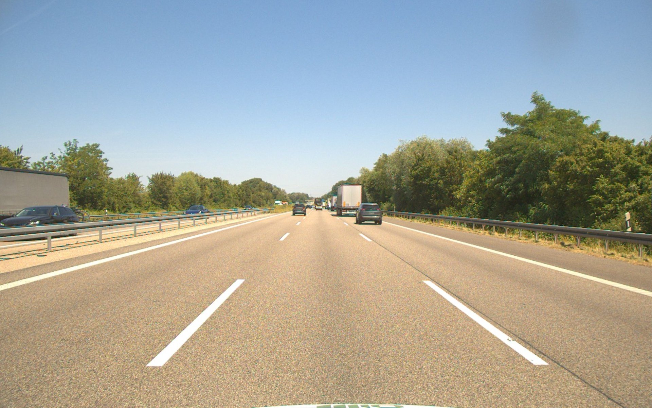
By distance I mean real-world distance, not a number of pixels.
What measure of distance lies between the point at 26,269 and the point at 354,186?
58.0 m

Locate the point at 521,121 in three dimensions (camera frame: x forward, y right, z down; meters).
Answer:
(36.84, 12.76, -5.04)

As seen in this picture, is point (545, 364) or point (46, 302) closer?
point (545, 364)

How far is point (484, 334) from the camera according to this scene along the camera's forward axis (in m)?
6.56

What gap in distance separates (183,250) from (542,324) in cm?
1284

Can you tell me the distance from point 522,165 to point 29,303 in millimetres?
32500

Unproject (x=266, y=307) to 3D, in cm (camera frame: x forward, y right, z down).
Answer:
(803, -95, 149)

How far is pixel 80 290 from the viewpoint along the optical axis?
9.44 m

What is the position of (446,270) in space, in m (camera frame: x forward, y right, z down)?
(13.03, 2.74, 1.58)

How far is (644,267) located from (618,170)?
13592 mm

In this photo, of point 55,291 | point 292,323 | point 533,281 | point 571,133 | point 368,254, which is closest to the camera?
point 292,323

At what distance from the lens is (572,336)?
646cm

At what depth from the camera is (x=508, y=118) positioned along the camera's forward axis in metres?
38.9

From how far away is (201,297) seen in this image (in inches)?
350

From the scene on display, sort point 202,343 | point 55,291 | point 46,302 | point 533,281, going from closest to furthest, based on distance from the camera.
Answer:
point 202,343, point 46,302, point 55,291, point 533,281

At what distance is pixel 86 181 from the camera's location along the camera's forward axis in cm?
7394

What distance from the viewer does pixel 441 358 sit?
5543mm

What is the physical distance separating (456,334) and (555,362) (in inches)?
55.6

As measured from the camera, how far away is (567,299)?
9144mm

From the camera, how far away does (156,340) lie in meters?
6.04

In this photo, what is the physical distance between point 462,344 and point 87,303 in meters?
5.61

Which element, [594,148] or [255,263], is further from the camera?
[594,148]

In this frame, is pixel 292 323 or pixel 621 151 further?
pixel 621 151
